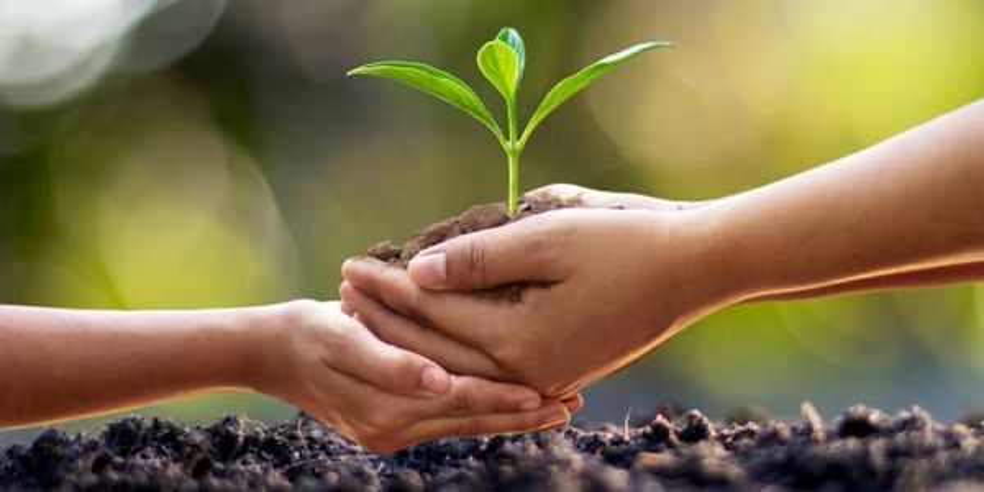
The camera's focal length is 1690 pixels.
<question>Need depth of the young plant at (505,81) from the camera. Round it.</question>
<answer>74 cm</answer>
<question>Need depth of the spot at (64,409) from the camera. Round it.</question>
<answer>73 cm</answer>
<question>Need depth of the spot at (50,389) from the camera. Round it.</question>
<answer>72 cm</answer>
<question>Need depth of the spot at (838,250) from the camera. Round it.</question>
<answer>66 cm</answer>
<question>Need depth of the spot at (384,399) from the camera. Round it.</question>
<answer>71 cm</answer>
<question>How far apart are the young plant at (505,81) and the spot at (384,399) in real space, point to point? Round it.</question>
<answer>15 cm</answer>
